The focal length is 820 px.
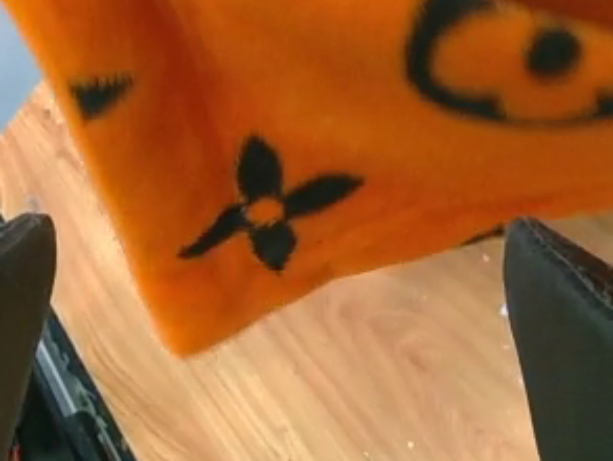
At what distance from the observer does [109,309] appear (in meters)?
0.59

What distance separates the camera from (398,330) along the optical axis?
456 mm

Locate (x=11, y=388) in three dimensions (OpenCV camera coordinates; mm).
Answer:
(-47, 25, 132)

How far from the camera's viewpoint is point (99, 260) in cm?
61.2

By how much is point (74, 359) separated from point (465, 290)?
12.16 inches

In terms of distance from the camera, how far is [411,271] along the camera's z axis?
1.517ft

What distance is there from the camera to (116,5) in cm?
17.5

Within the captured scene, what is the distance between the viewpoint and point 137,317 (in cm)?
57.0

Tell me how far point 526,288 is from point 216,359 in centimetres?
40.1

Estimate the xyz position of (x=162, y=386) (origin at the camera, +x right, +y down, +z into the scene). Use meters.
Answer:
(-0.093, 0.099, 0.539)

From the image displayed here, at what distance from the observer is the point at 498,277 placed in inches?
17.01

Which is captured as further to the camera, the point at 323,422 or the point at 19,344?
the point at 323,422

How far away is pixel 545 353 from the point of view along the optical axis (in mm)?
127

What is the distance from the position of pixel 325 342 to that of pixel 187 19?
31.7 cm

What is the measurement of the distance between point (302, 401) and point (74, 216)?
0.27 m

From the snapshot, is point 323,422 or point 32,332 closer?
point 32,332
